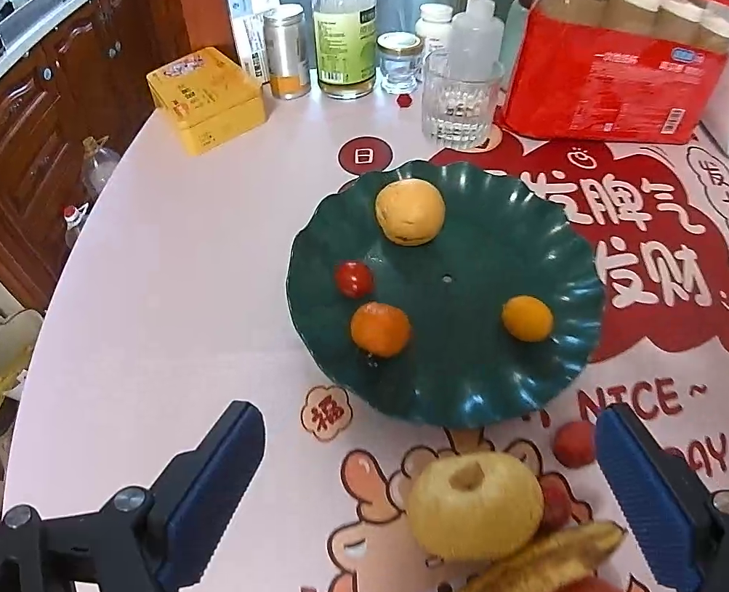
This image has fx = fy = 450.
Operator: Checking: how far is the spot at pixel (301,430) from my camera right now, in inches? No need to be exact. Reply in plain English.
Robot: The depth of the spot at pixel (301,430) is 11 in.
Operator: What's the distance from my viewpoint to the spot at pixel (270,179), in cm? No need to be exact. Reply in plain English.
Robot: The spot at pixel (270,179) has a depth from the camera of 43 cm.
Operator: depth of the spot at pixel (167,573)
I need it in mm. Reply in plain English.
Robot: The depth of the spot at pixel (167,573) is 64 mm.
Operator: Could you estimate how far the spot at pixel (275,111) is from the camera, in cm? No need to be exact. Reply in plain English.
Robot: The distance between the lens and the spot at pixel (275,111) is 50 cm.
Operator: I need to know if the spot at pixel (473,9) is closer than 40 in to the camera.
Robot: yes
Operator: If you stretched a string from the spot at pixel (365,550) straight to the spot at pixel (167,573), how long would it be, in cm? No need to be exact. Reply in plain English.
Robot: The spot at pixel (365,550) and the spot at pixel (167,573) are 21 cm apart.
